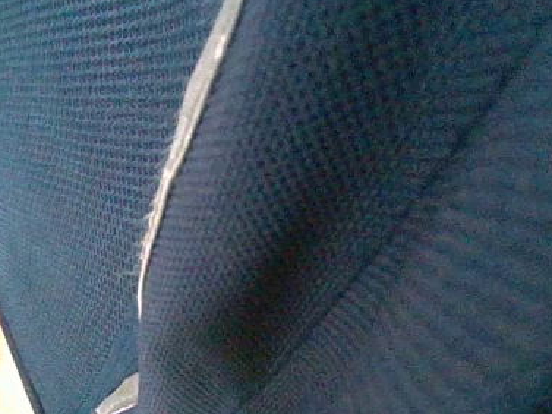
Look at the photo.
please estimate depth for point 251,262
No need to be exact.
7 centimetres.

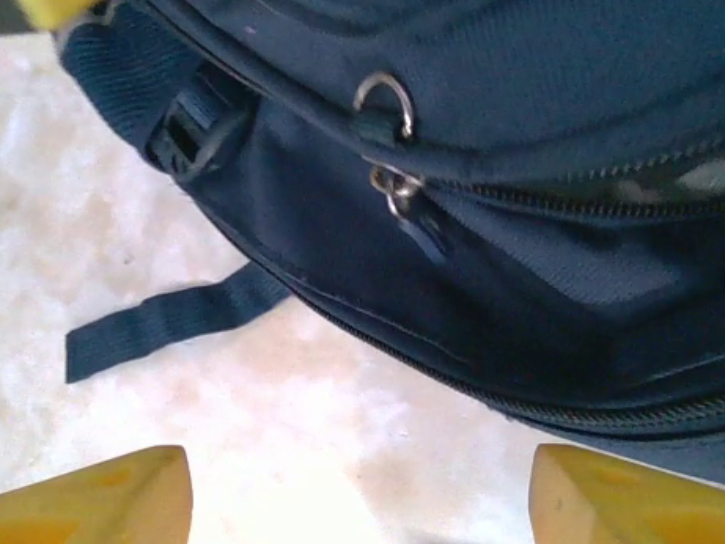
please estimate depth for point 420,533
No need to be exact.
21 centimetres.

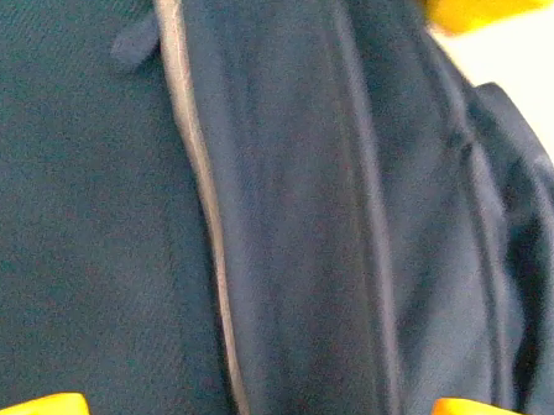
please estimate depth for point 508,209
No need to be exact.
18 centimetres.

